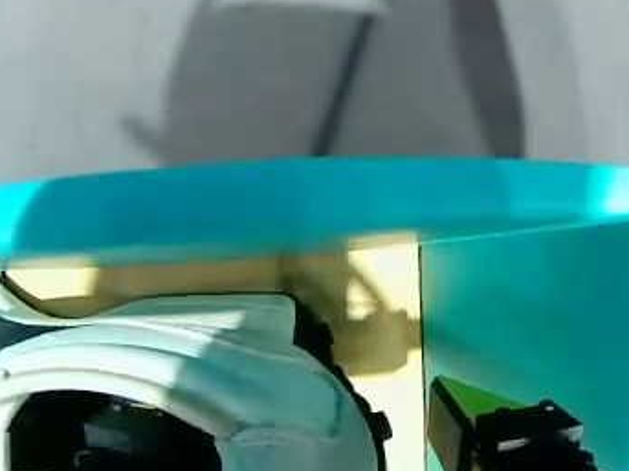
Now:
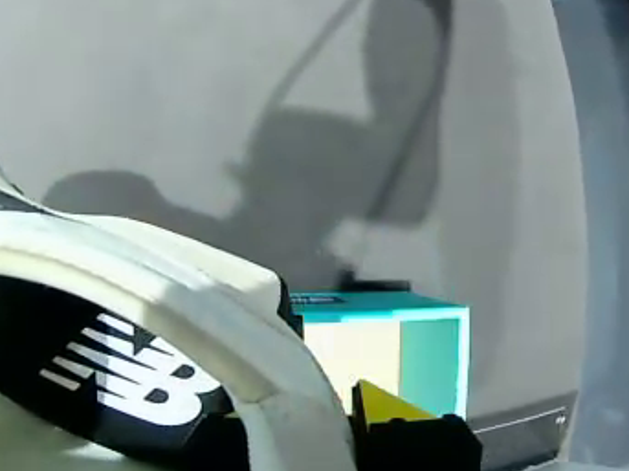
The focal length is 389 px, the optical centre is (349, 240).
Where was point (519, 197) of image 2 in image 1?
[590, 70]
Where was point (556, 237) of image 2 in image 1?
out of view
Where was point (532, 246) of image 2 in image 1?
[621, 150]
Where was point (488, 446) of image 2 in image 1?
out of view
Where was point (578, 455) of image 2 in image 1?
hidden
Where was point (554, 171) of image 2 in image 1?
[623, 45]
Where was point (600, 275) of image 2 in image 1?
hidden
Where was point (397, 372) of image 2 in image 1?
[420, 403]
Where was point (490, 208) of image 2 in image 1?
[553, 79]
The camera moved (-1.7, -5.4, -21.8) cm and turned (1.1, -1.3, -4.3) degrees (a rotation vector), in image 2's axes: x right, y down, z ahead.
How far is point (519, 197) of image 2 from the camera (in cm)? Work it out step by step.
In image 1: (590, 70)
Lens distortion: too large to triangulate
Estimated depth ~ 44.1 cm
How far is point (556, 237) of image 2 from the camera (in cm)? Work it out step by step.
In image 1: out of view, so can't triangulate
Estimated depth ~ 45.2 cm
